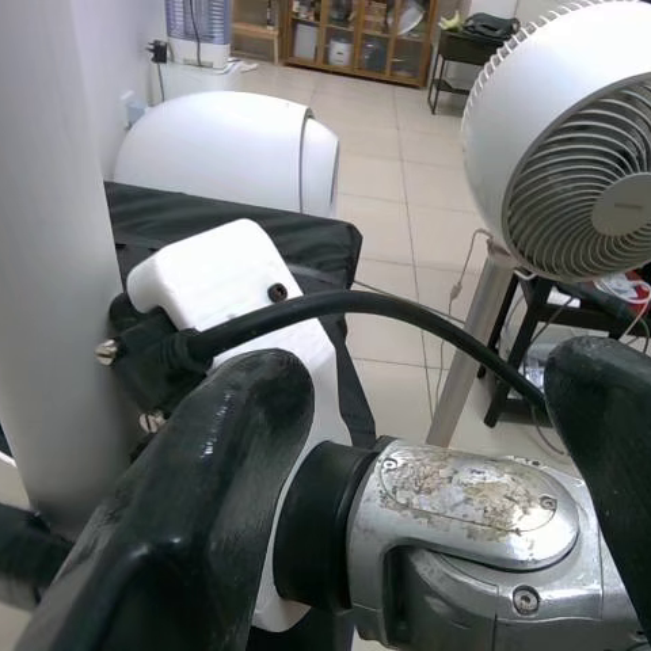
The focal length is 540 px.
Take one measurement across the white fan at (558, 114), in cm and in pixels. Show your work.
Real size ≈ 26.6 cm
Edge pixels: (521, 31), (629, 269)
Apparent size = √((629 - 521)² + (269 - 31)²) = 261 px
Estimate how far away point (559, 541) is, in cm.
13.3
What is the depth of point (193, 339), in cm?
11.7
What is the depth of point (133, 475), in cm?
6.4
